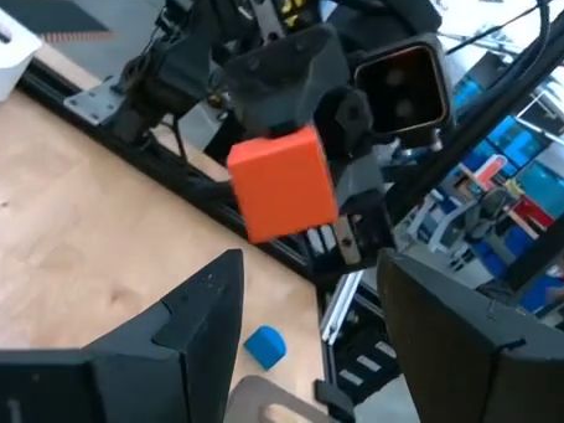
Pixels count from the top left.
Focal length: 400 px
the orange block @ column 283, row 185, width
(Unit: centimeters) 3 centimeters
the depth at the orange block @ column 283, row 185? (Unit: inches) 5 inches
